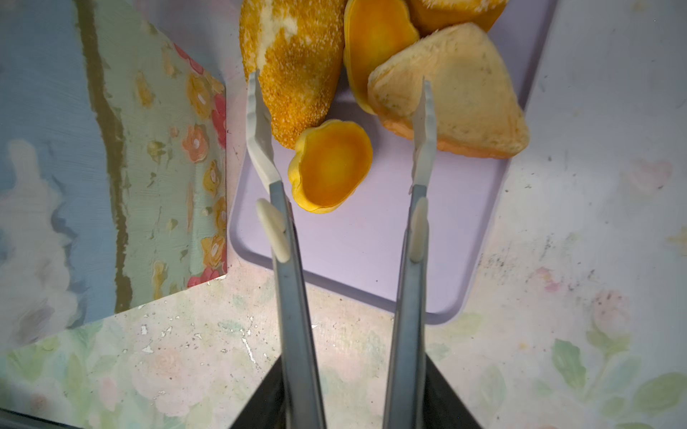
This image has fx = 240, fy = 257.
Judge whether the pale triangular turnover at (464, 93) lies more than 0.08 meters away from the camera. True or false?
True.

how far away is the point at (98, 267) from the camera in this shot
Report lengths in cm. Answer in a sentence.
From where the picture was taken, the point at (98, 267) is about 15.6 centimeters away.

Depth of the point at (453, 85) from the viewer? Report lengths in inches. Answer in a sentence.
Measured from the camera, the point at (453, 85) is 7.9 inches away.

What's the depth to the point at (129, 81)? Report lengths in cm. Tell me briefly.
The depth of the point at (129, 81) is 16.7 centimeters.

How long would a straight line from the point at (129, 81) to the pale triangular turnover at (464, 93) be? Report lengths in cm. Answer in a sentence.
The straight-line distance between the point at (129, 81) and the pale triangular turnover at (464, 93) is 25.2 centimeters.

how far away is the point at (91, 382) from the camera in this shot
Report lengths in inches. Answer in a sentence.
The point at (91, 382) appears at a camera distance of 13.0 inches.

